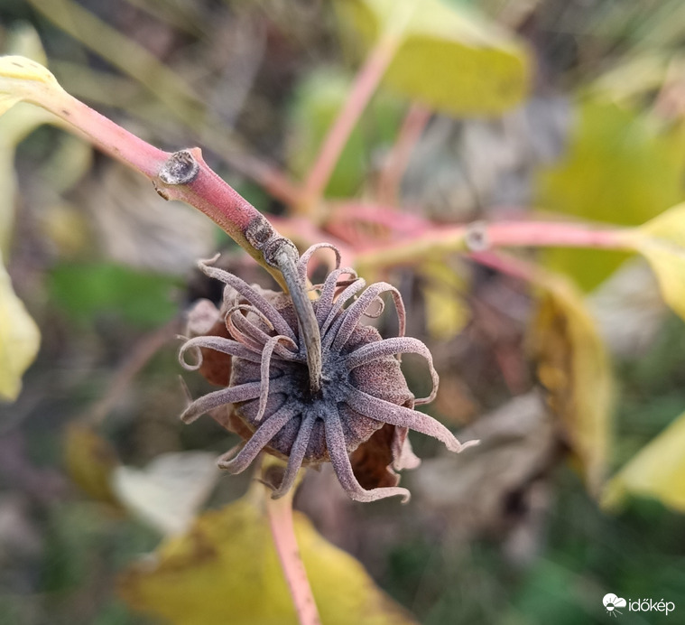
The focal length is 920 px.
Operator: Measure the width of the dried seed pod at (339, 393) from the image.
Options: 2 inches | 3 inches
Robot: 2 inches
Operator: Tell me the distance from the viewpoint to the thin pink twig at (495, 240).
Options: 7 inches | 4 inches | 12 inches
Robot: 7 inches
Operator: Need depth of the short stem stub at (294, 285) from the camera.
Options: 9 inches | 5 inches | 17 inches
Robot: 5 inches
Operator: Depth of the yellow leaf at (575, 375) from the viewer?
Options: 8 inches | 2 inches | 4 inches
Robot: 8 inches
